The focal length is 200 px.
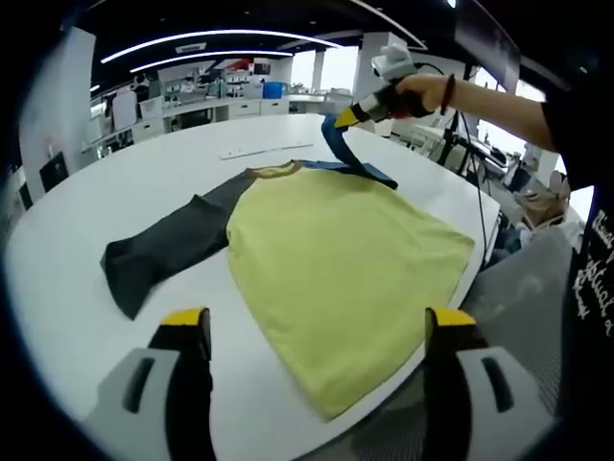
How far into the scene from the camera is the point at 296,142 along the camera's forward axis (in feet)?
2.080

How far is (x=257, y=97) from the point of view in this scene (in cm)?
244.5

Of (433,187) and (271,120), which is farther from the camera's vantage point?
(271,120)

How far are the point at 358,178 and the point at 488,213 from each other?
0.421 m

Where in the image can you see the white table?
(86, 240)

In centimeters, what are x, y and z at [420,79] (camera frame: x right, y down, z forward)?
(16.8, -23.3, 22.8)

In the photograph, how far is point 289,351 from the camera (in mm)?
160

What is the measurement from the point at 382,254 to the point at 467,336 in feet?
0.687

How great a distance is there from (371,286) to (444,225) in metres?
0.238

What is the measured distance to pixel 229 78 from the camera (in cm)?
429.5

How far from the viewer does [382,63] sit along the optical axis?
25.1 centimetres

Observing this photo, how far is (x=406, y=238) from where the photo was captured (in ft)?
1.000

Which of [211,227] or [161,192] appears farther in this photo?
[161,192]

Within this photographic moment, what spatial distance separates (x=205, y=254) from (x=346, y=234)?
7.92 inches

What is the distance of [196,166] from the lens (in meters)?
0.447

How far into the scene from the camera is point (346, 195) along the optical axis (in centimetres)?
38.3

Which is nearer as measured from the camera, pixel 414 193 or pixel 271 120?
pixel 414 193

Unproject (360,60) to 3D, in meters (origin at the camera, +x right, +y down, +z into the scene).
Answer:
(1.067, -3.912, 3.566)
